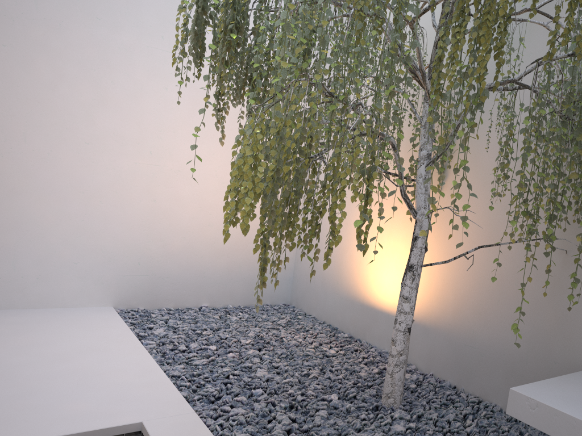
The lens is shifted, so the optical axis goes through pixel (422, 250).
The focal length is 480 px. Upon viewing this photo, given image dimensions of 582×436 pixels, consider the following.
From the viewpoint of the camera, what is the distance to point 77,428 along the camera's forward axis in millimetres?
1882

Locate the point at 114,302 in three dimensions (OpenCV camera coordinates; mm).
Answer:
(-2405, 408, 3707)

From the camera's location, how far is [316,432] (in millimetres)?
2159

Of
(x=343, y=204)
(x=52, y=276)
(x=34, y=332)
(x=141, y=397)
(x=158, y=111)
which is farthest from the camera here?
(x=158, y=111)

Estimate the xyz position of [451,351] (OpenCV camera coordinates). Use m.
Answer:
(0.18, 0.64, 3.03)

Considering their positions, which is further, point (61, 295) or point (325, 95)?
point (61, 295)

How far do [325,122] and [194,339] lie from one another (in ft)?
6.47

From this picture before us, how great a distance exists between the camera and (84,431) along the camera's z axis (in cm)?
187

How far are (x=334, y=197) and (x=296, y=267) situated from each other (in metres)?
3.25

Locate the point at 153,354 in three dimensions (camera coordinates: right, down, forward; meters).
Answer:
(-1.60, 0.62, 2.83)

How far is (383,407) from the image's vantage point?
99.5 inches

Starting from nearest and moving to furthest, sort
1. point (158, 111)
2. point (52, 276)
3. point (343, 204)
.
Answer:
point (343, 204) → point (52, 276) → point (158, 111)

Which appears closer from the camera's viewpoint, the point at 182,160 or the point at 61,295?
the point at 61,295

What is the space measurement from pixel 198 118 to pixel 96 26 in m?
0.88

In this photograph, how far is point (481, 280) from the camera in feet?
9.46

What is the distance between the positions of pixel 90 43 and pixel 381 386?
3.17m

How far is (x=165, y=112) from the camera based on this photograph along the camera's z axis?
3.74m

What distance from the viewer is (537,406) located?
175 centimetres

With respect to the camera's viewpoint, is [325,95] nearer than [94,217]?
Yes

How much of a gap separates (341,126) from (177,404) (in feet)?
4.89

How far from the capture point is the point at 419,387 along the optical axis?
2.95m

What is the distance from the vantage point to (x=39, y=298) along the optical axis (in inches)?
134

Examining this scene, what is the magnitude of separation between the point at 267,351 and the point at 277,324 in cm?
75
